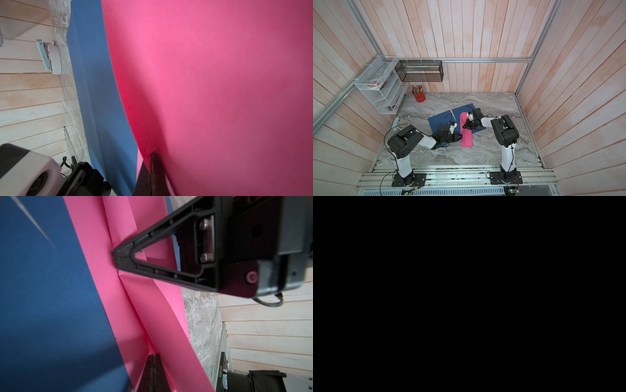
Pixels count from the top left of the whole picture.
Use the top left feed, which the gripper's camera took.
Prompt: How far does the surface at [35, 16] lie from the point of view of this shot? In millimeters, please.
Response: Around 413 mm

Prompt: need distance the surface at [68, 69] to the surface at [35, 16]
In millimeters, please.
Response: Around 344 mm

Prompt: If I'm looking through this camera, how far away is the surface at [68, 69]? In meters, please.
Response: Around 0.290 m

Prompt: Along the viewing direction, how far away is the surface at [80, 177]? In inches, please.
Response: Around 6.0 in

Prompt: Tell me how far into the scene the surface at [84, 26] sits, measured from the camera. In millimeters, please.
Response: Around 147 mm

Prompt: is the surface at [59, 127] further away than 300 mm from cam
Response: Yes

